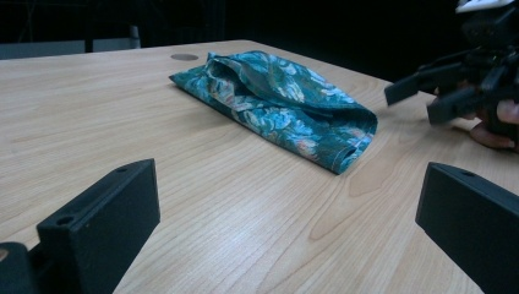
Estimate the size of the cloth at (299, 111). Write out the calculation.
Actual size ~ 18.0 cm
Edges: (209, 57), (363, 149)
Apparent size = sqrt((363 - 209)**2 + (149 - 57)**2) = 179 px
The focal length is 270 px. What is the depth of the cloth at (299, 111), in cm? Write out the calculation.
Depth = focal length * actual size / apparent size = 270 * 18.0 / 179 = 27.2 cm
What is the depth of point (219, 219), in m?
0.171
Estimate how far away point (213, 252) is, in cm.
15.0
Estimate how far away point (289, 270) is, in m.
0.145
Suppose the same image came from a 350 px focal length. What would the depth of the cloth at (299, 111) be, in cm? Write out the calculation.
Depth = focal length * actual size / apparent size = 350 * 18.0 / 179 = 35.2 cm
